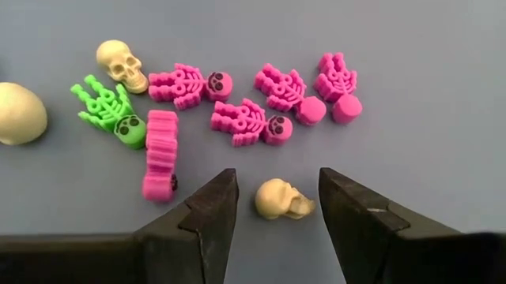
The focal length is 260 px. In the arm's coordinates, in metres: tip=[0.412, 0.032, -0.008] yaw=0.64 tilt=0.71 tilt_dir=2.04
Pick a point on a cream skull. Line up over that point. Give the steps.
Cream skull: pixel (282, 199)
Going straight down, the gripper lands at: (275, 184)
Error right in the picture ≈ 0.000 m
Error up in the picture ≈ -0.009 m
Picture right, in the arm's axes = (cos(yaw), sin(yaw)) = (cos(0.64), sin(0.64)) = (0.802, 0.597)
Picture up, in the arm's axes = (-sin(yaw), cos(yaw)) = (-0.597, 0.802)
Move = error right · picture right + error up · picture up = 0.000 · (0.802, 0.597) + (-0.009) · (-0.597, 0.802) = (0.005, -0.007) m
Target = tip + move = (0.412, 0.032) + (0.005, -0.007) = (0.417, 0.025) m
Length of the move = √(0.005² + (-0.007)²) = 0.009 m
Lined up already (within 0.02 m)? 0.009 < 0.02, so yes
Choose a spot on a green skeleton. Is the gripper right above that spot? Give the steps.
Green skeleton: pixel (111, 110)
Going straight down, the gripper lands at: (275, 184)
Error right in the picture ≈ -0.066 m
Error up in the picture ≈ 0.023 m
Picture right, in the arm's axes = (cos(yaw), sin(yaw)) = (cos(0.64), sin(0.64)) = (0.802, 0.597)
Picture up, in the arm's axes = (-sin(yaw), cos(yaw)) = (-0.597, 0.802)
Move = error right · picture right + error up · picture up = -0.066 · (0.802, 0.597) + 0.023 · (-0.597, 0.802) = (-0.067, -0.021) m
Target = tip + move = (0.412, 0.032) + (-0.067, -0.021) = (0.345, 0.011) m
Length of the move = √((-0.067)² + (-0.021)²) = 0.070 m
Lined up (within 0.02 m)? 0.070 ≥ 0.02, so no
